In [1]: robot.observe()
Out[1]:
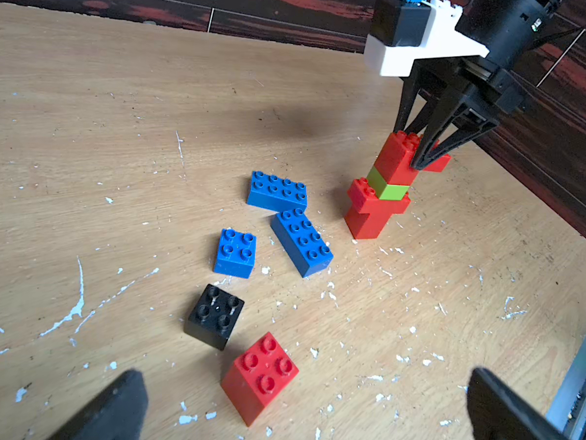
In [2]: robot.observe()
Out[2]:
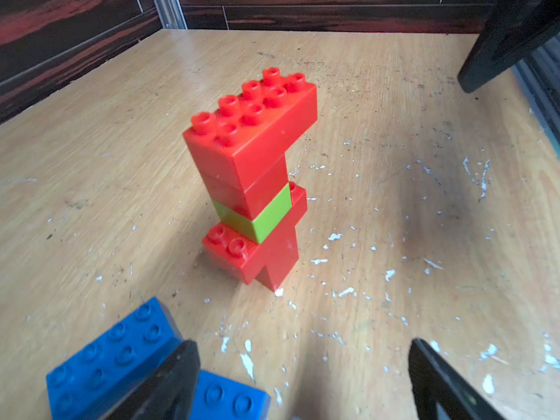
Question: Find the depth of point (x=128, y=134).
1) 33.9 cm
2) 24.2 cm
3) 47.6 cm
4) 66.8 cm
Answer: 1

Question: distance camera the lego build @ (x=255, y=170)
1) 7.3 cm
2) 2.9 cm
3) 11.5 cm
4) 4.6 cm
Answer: 3

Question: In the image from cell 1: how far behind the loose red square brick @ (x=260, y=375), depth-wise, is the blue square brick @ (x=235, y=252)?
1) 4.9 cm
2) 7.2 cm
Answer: 2

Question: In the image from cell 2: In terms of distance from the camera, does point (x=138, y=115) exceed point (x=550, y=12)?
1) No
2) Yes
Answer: 2

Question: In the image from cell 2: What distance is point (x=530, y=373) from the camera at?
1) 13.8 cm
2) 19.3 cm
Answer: 1

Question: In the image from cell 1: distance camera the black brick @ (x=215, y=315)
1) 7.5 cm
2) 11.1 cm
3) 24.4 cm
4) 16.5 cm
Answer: 3

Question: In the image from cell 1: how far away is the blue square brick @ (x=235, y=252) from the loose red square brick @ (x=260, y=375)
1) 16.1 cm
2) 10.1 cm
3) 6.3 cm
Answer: 2

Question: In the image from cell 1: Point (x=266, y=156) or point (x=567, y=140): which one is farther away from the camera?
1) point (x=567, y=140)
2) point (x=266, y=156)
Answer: 1

